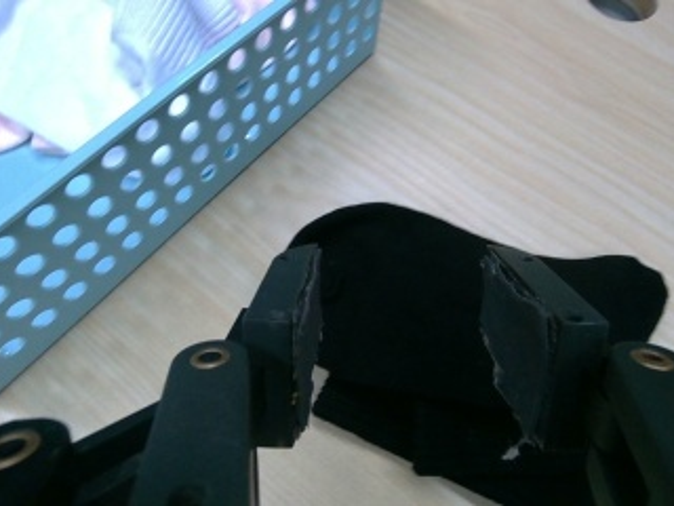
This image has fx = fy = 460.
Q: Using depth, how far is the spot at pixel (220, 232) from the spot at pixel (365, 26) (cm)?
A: 13.2 centimetres.
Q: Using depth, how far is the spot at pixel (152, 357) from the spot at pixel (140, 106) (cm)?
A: 10.8 centimetres.
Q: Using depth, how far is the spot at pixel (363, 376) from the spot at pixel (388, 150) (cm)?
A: 12.1 centimetres.
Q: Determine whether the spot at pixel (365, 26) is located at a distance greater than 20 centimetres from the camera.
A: Yes.
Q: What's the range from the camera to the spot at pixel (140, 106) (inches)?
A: 6.1 inches.
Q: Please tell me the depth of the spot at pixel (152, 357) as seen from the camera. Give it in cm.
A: 20.4 centimetres.
